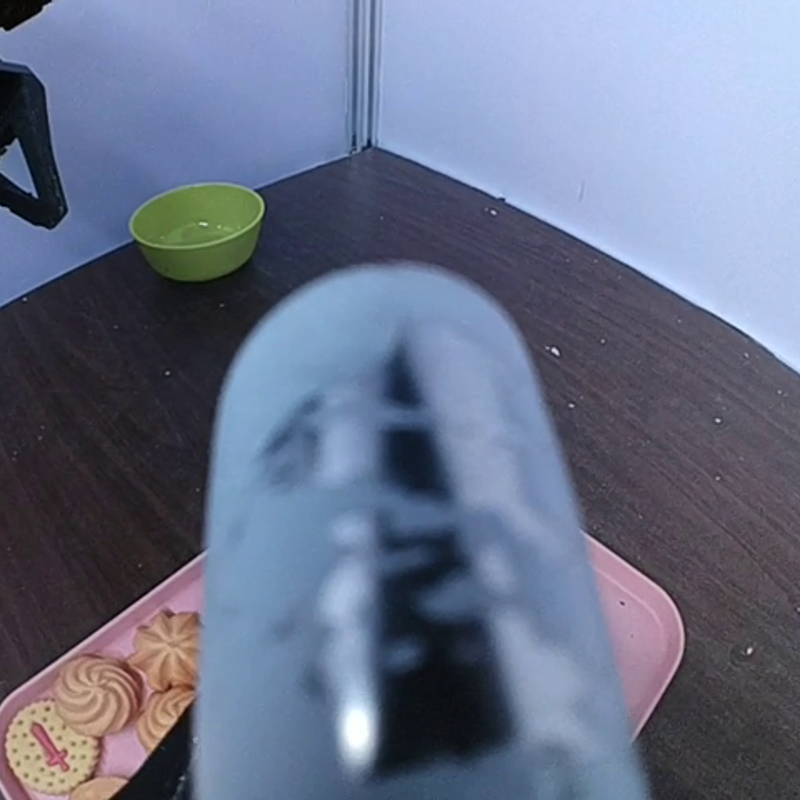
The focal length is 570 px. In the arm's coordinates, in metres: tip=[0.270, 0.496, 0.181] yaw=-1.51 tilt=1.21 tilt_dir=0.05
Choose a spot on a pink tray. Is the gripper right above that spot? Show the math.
Pink tray: pixel (644, 620)
Where the gripper would land: (350, 788)
Error right in the image: about 0.159 m
Error up in the image: about 0.069 m
Image right, in the arm's axes = (cos(yaw), sin(yaw)) = (cos(-1.51), sin(-1.51)) = (0.061, -0.998)
Image up, in the arm's axes = (-sin(yaw), cos(yaw)) = (0.998, 0.061)
Move = error right * image right + error up * image up = 0.159 * (0.061, -0.998) + 0.069 * (0.998, 0.061) = (0.079, -0.154) m
New position = tip + move = (0.270, 0.496) + (0.079, -0.154) = (0.349, 0.342) m
Length of the move = sqrt(0.079^2 + (-0.154)^2) = 0.173 m
Lined up (within 0.02 m)? 0.173 >= 0.02, so no
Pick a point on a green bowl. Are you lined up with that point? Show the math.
Green bowl: pixel (192, 249)
Where the gripper would land: (350, 788)
Error right in the image: about -0.111 m
Error up in the image: about 0.342 m
Image right, in the arm's axes = (cos(yaw), sin(yaw)) = (cos(-1.51), sin(-1.51)) = (0.061, -0.998)
Image up, in the arm's axes = (-sin(yaw), cos(yaw)) = (0.998, 0.061)
Move = error right * image right + error up * image up = -0.111 * (0.061, -0.998) + 0.342 * (0.998, 0.061) = (0.335, 0.132) m
New position = tip + move = (0.270, 0.496) + (0.335, 0.132) = (0.605, 0.628) m
Length of the move = sqrt(0.335^2 + 0.132^2) = 0.360 m
Lined up (within 0.02 m)? 0.360 >= 0.02, so no
